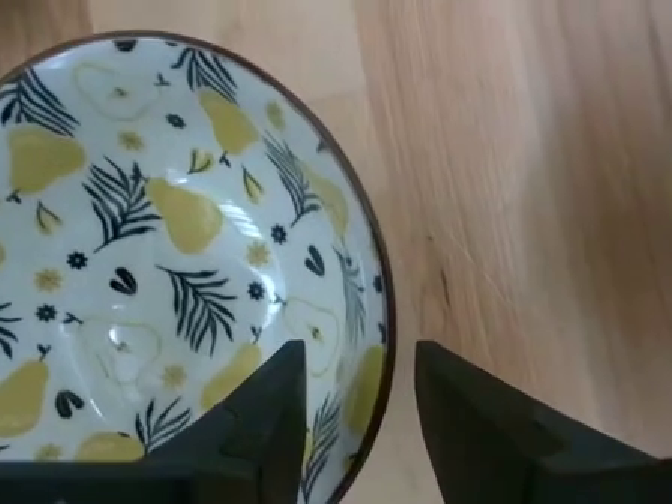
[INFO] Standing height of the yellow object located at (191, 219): 0.024 m
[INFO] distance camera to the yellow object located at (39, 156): 0.122 m
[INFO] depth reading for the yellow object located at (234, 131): 0.117 m
